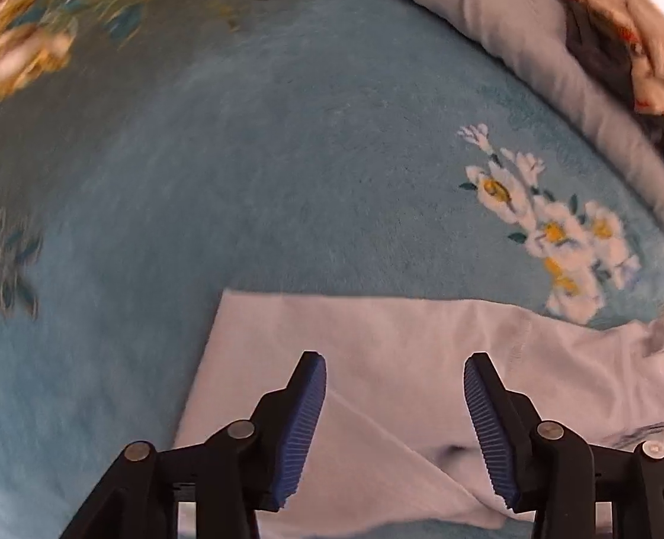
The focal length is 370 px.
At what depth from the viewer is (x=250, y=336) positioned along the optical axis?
0.166m

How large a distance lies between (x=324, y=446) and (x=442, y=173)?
17.7 centimetres

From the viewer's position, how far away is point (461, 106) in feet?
0.803

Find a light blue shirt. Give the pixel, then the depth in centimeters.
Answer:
[385,322], 18.4 centimeters

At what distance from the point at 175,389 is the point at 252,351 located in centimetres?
4.2

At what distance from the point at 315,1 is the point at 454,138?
0.165 meters

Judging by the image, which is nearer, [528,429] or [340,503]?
[528,429]

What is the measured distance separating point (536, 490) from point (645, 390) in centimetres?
21.5

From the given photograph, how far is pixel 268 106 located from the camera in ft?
0.667

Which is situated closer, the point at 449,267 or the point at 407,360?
the point at 407,360

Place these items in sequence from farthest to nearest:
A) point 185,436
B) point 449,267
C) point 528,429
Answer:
point 449,267 > point 185,436 > point 528,429

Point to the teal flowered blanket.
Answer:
(208, 174)

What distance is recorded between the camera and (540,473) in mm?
59

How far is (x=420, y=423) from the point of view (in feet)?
0.550

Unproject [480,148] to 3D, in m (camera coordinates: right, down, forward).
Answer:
(0.106, -0.088, 0.237)

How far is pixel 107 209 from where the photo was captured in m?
0.164

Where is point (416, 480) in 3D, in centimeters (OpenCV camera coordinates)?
(3.7, 10.3, 15.1)

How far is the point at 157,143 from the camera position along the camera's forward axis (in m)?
0.180

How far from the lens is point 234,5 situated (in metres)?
0.220
